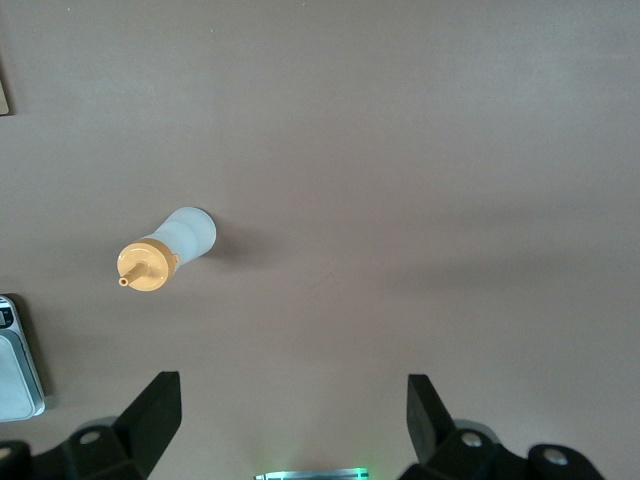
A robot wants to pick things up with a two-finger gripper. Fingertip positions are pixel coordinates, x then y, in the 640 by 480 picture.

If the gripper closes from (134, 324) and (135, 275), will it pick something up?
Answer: No

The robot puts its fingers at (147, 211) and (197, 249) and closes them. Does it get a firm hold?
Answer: No

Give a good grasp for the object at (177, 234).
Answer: [[128, 236], [152, 295]]

